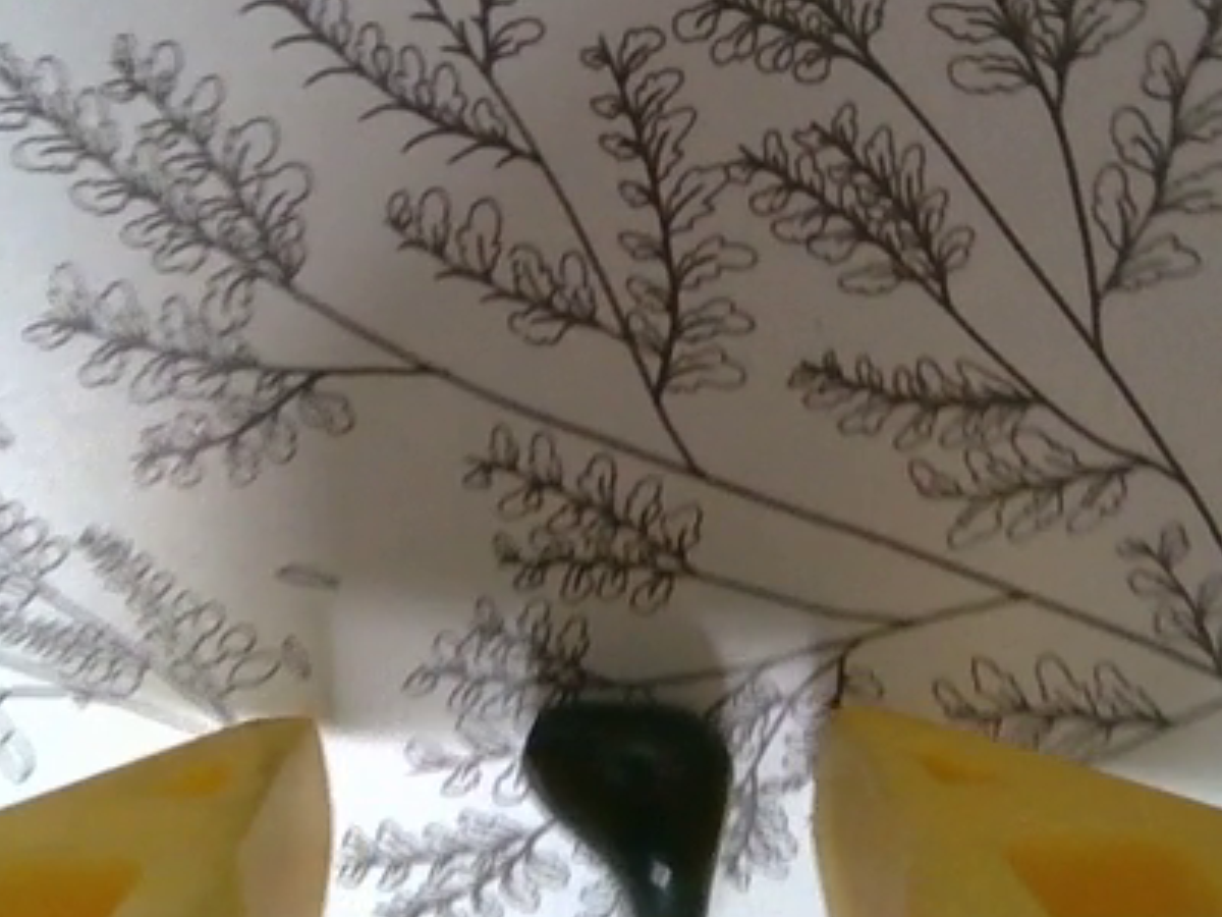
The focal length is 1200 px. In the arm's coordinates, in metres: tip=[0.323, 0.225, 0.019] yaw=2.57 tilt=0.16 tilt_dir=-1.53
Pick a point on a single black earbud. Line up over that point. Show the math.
Single black earbud: at (633, 802)
Spot straight below the gripper: (575, 756)
Error right in the image ≈ 0.004 m
Error up in the image ≈ -0.003 m
Image right, in the arm's axes = (cos(yaw), sin(yaw)) = (cos(2.57), sin(2.57)) = (-0.841, 0.541)
Image up, in the arm's axes = (-sin(yaw), cos(yaw)) = (-0.541, -0.841)
Move = error right * image right + error up * image up = 0.004 * (-0.841, 0.541) + (-0.003) * (-0.541, -0.841) = (-0.002, 0.005) m
Target = tip + move = (0.323, 0.225) + (-0.002, 0.005) = (0.321, 0.230) m
Length of the move = sqrt((-0.002)^2 + 0.005^2) = 0.005 m
Lined up before the move (within 0.02 m)? 0.005 < 0.02, so yes
